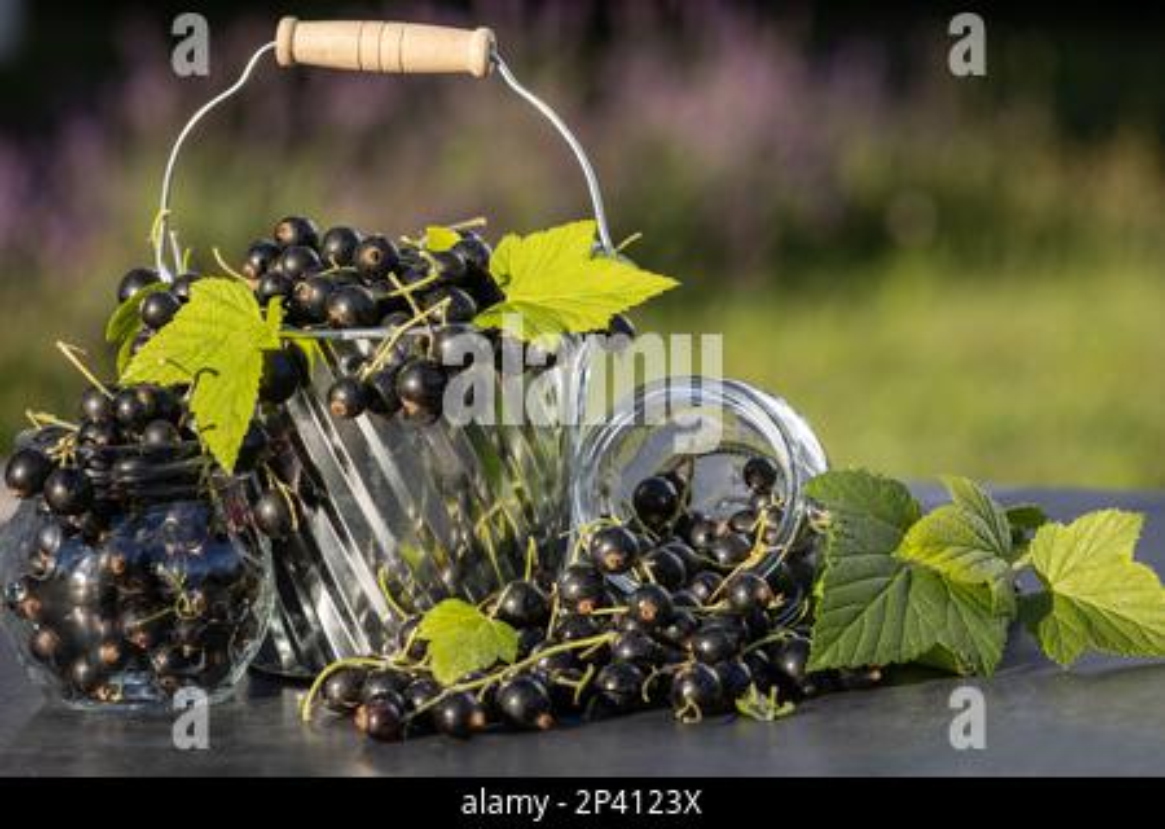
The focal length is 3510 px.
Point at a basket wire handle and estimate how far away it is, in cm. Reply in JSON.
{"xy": [376, 60], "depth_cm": 89.6}
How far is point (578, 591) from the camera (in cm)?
80.2
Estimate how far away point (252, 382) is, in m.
0.79
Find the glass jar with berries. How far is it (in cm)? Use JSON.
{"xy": [702, 493], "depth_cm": 88.6}
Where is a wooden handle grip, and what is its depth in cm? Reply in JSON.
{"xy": [384, 47], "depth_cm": 89.5}
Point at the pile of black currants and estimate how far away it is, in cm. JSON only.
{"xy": [622, 628], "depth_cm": 79.6}
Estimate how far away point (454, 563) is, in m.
0.82
